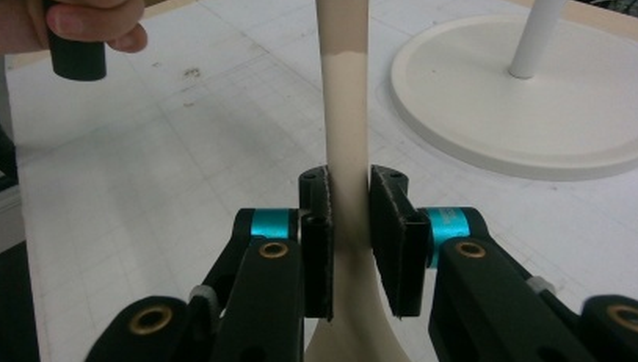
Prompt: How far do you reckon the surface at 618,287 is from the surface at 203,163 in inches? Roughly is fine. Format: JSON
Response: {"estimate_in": 10}

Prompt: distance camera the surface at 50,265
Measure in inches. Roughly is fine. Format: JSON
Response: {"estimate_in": 8}

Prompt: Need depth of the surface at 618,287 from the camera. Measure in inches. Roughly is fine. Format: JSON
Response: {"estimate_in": 7}

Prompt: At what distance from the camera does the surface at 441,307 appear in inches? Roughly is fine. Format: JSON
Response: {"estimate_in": 3}

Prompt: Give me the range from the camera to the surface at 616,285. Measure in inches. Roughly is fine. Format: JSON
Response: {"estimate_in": 7}

